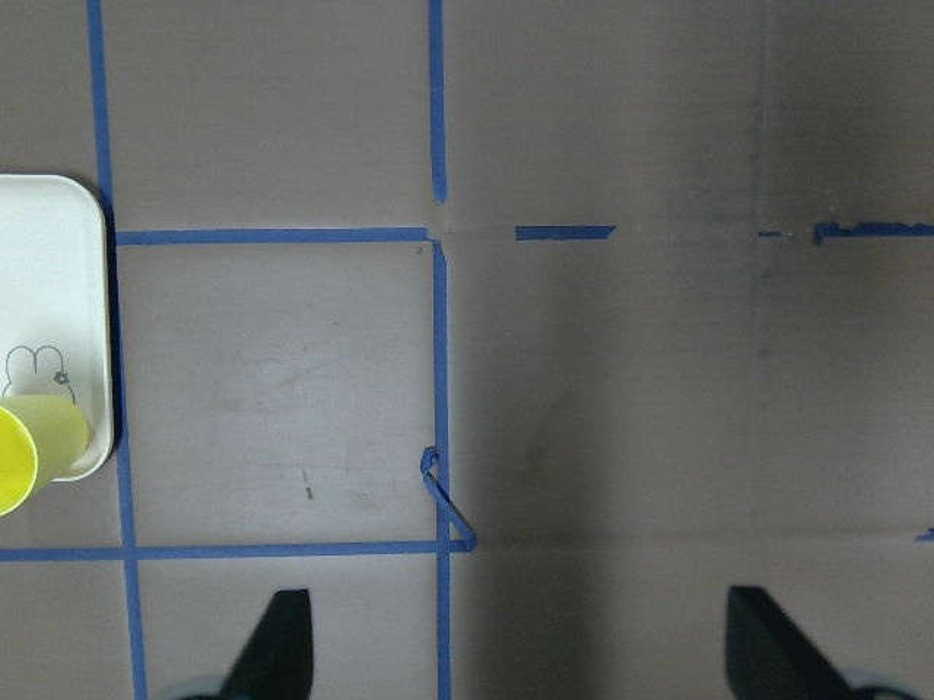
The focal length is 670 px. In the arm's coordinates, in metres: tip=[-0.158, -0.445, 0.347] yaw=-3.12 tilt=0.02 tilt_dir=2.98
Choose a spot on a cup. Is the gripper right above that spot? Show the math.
Cup: at (44, 429)
Spot straight below the gripper: (476, 377)
Gap right in the picture ≈ -0.284 m
Gap up in the picture ≈ -0.020 m
Picture right, in the arm's axes = (cos(yaw), sin(yaw)) = (cos(-3.12), sin(-3.12)) = (-1.000, -0.022)
Picture up, in the arm's axes = (-sin(yaw), cos(yaw)) = (0.022, -1.000)
Move = gap right × picture right + gap up × picture up = -0.284 × (-1.000, -0.022) + (-0.020) × (0.022, -1.000) = (0.284, 0.026) m
Target = tip + move = (-0.158, -0.445) + (0.284, 0.026) = (0.126, -0.419) m
Distance to move = √(0.284² + 0.026²) = 0.285 m
Lined up (within 0.02 m)? 0.285 ≥ 0.02, so no
